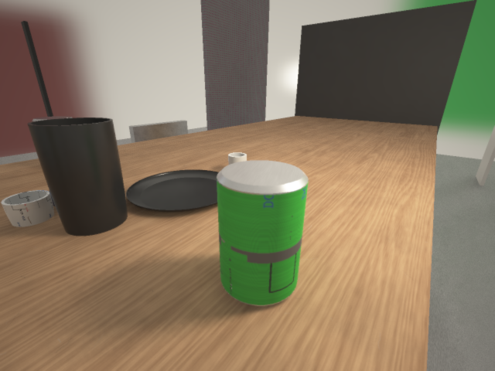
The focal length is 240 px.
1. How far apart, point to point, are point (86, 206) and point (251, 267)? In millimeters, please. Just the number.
222
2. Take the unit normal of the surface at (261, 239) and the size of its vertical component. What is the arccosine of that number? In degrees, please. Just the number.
90
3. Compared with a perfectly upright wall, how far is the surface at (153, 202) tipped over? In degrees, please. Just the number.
90
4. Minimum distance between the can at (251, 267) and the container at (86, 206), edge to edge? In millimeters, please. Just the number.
165
